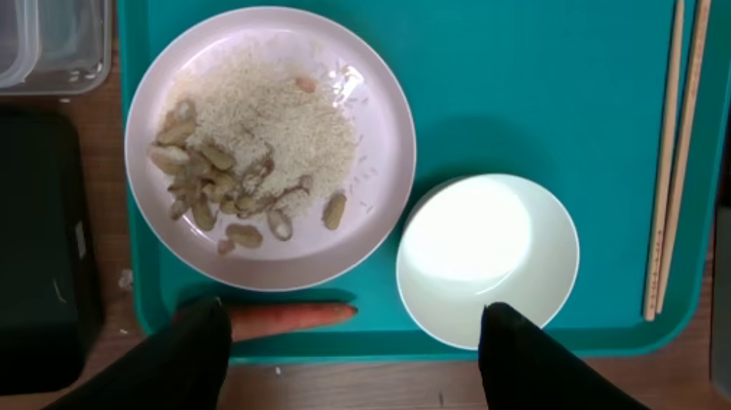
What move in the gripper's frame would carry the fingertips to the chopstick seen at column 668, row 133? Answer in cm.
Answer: 22.6 centimetres right, 6.2 centimetres down, 24.0 centimetres forward
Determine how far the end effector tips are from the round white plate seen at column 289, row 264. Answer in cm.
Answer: 24.1 centimetres
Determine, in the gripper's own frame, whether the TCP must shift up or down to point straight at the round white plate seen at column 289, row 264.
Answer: down
